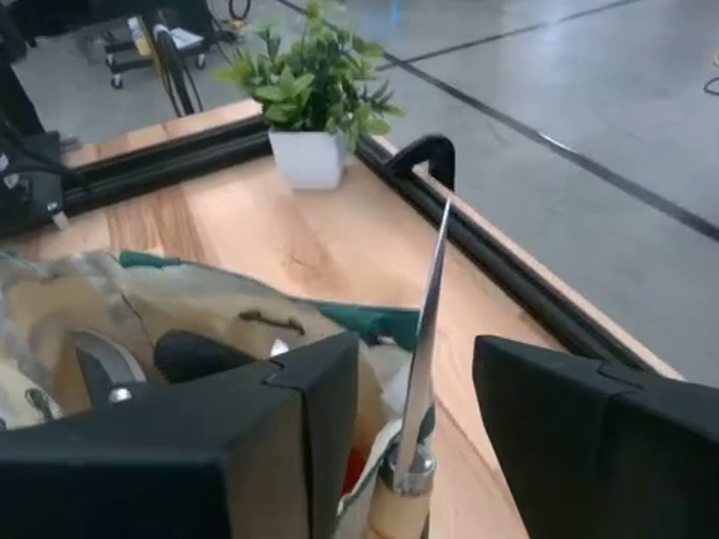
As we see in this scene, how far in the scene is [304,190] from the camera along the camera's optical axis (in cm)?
50.9

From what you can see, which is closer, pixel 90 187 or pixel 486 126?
pixel 90 187

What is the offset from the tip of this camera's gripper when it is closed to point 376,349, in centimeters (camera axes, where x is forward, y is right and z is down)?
(6.1, -0.7, 0.9)

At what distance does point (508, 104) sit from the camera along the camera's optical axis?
2.565 m

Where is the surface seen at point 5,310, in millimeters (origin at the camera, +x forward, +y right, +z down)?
(224, -160, 19)

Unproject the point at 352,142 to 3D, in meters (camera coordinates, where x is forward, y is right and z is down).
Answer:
(0.439, -0.006, -0.113)

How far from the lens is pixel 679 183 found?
1.917 metres

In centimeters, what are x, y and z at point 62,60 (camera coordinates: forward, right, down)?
(368.1, -221.4, -155.8)

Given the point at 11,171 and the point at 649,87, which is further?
the point at 649,87

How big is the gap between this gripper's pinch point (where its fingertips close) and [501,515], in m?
0.190

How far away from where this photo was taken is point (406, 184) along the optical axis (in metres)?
0.475

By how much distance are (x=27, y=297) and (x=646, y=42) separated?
371.0 cm

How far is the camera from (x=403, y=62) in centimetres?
315.3

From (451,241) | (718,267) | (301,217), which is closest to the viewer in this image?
(451,241)

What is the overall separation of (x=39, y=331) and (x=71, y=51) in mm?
4472

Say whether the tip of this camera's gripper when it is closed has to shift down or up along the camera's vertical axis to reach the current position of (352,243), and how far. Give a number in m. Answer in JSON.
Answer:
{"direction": "up", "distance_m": 0.042}

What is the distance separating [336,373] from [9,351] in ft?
0.680

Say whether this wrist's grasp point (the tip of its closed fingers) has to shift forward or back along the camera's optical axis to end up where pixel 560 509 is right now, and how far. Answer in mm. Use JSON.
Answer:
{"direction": "back", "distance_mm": 43}

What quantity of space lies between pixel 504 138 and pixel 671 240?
2.993 feet

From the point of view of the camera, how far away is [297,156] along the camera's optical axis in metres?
0.475

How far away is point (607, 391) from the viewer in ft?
0.198

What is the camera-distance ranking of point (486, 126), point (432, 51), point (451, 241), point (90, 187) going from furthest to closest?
point (432, 51)
point (486, 126)
point (90, 187)
point (451, 241)

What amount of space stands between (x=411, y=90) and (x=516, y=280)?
8.782ft

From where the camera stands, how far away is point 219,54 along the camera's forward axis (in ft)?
11.577

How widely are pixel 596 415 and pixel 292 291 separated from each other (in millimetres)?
347

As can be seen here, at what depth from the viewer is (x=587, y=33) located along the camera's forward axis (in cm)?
322.1

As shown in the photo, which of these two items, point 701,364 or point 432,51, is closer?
point 701,364
